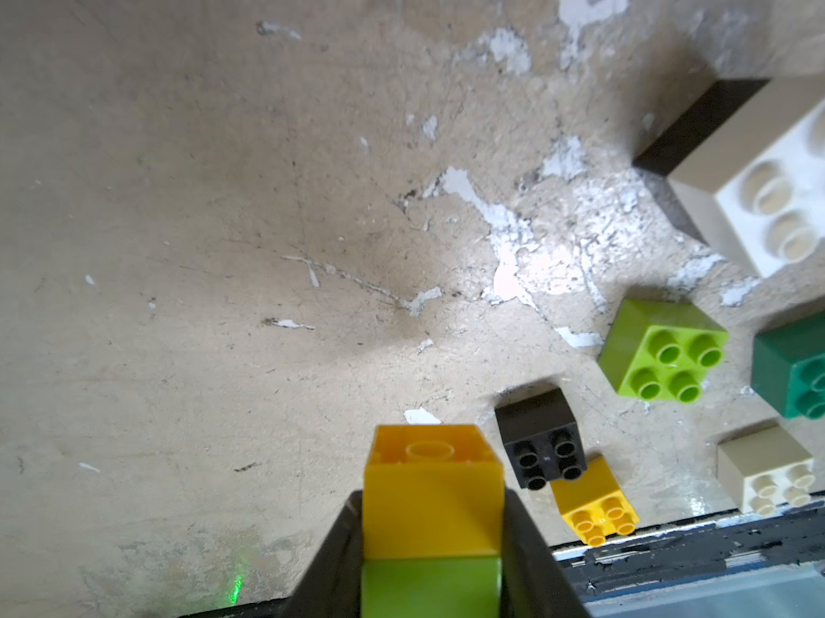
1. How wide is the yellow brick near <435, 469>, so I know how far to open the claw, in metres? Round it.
~0.03 m.
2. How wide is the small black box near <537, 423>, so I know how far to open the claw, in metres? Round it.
~0.03 m.
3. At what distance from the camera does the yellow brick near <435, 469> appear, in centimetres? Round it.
~8 cm.
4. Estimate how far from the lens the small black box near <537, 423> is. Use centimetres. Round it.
~15 cm.
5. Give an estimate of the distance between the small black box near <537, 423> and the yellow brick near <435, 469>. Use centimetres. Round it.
~9 cm.
